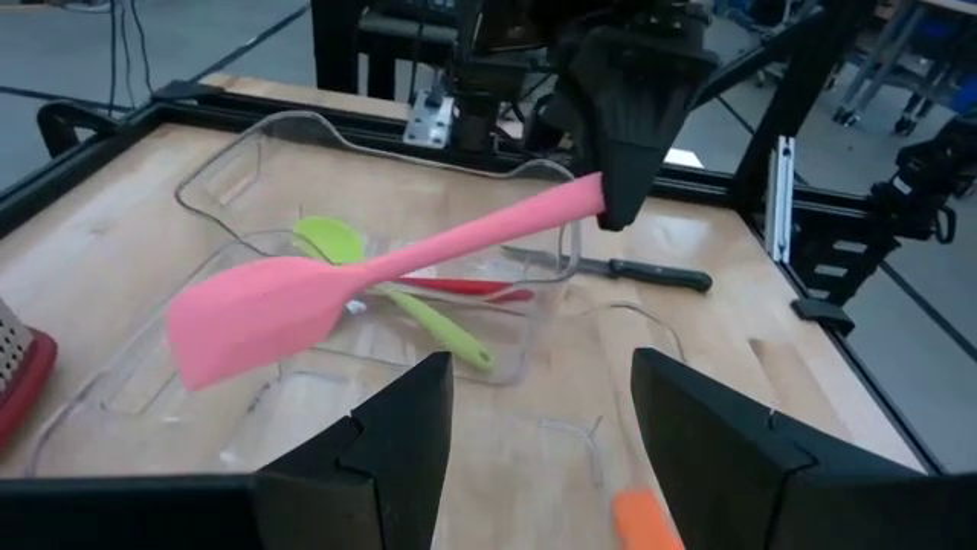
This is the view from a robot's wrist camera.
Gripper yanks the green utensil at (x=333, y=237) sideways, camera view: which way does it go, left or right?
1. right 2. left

1

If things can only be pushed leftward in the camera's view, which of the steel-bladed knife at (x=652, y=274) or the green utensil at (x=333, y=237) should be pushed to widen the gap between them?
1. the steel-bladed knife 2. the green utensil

2

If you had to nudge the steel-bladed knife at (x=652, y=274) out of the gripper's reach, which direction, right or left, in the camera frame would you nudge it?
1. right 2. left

1

